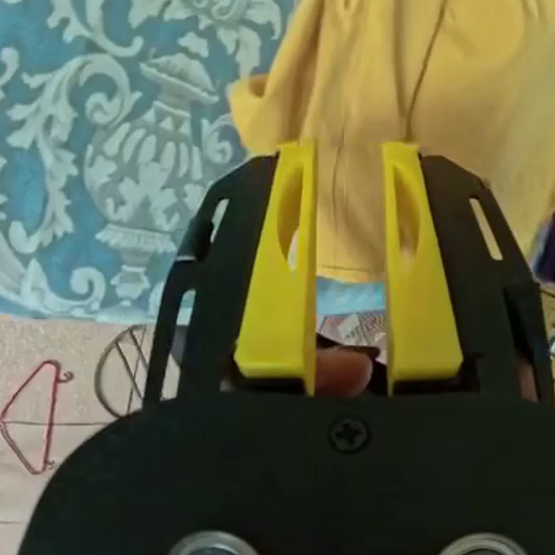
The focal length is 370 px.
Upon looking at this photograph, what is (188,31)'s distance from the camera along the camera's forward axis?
0.17m

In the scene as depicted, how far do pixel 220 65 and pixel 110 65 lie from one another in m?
0.06

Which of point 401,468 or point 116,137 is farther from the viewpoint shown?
point 116,137

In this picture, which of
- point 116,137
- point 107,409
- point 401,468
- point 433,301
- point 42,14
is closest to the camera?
point 401,468

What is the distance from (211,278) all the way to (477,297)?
0.06 meters

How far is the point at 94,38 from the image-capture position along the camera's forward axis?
143mm

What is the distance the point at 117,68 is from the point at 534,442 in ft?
0.69

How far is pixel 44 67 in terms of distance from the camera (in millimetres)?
138

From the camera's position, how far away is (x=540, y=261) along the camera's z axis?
2.782 ft

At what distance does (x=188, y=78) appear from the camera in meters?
0.18

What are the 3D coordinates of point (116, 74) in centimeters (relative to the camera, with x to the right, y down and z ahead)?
(-8.7, -9.5, 15.9)

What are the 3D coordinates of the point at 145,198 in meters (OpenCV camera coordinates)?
(-0.077, -0.041, 0.203)

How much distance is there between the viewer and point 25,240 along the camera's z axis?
6.88 inches

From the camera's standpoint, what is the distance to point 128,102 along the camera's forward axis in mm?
170

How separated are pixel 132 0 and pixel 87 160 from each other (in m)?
0.09

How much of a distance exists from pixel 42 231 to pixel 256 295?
157 mm

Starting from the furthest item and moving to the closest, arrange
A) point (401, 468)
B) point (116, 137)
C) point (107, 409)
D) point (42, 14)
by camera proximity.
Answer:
1. point (107, 409)
2. point (116, 137)
3. point (42, 14)
4. point (401, 468)

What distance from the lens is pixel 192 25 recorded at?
0.16m

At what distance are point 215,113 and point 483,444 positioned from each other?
0.670 feet

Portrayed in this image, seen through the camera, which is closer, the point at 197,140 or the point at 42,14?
the point at 42,14

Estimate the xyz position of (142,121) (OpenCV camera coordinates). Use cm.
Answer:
(-7.5, -7.8, 17.9)

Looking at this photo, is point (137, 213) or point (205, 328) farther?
point (137, 213)

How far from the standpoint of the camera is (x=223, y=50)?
181mm
